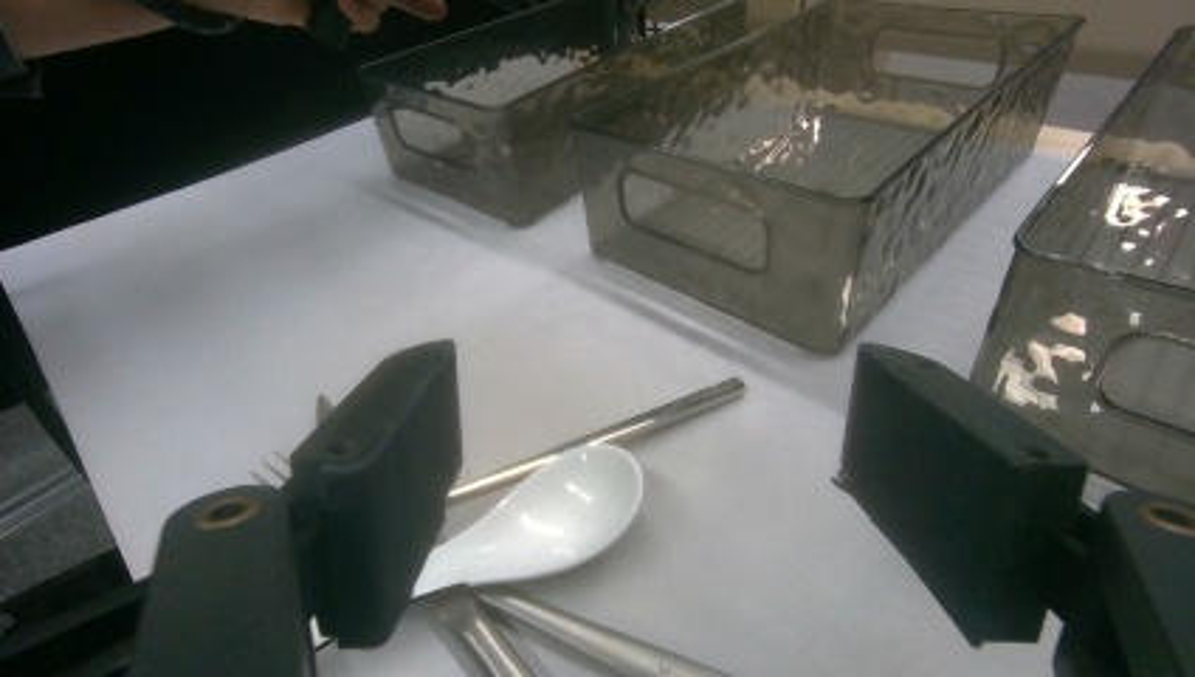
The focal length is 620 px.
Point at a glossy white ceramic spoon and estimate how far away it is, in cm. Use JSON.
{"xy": [559, 520], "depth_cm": 21.8}
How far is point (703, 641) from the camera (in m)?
0.183
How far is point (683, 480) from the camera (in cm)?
22.7
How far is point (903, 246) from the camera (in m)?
0.269
